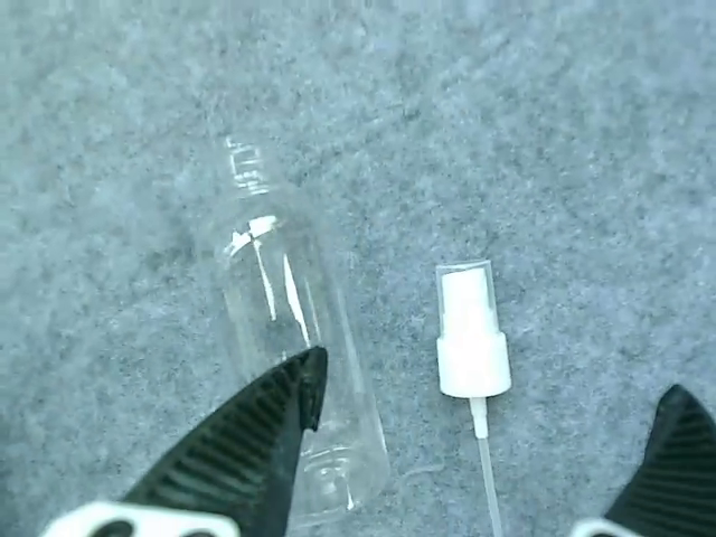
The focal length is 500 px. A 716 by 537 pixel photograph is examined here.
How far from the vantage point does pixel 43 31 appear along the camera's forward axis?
0.529 feet

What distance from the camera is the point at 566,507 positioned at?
0.590ft

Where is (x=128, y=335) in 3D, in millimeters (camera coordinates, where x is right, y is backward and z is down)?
(-83, -174, 23)

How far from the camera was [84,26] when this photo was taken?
161mm

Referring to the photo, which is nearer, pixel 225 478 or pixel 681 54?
pixel 225 478

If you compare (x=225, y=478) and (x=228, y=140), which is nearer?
(x=225, y=478)

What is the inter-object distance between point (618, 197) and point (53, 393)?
0.204 meters

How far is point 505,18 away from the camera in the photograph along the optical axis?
158 mm

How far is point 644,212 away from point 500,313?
5.7 cm

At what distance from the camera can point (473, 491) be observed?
180 millimetres

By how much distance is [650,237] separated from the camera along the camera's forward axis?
0.547 feet

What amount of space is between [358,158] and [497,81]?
0.050 meters

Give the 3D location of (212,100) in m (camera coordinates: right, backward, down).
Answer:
(-0.051, -0.163, -0.054)

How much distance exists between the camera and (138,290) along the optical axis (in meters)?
0.172

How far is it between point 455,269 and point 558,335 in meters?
0.042

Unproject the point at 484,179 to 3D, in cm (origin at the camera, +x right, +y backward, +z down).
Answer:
(3.7, -16.5, -2.9)

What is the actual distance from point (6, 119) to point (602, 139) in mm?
194

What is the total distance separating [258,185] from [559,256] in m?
0.102

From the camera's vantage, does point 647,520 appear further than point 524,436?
No

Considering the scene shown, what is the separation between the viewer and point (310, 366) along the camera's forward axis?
0.116 m

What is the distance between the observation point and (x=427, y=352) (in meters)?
0.173
